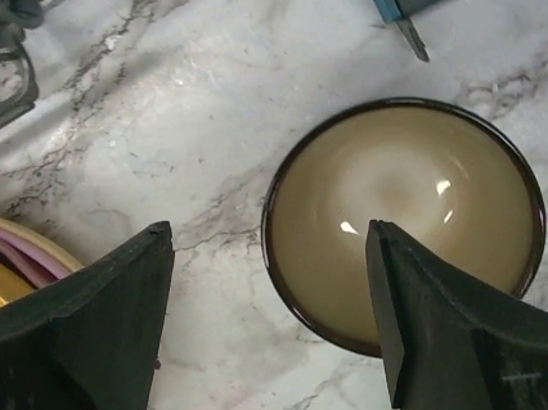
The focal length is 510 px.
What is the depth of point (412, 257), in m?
0.11
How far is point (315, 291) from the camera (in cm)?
21.5
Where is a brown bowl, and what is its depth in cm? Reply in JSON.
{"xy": [412, 162], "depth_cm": 24.6}
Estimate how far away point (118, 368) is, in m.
0.10
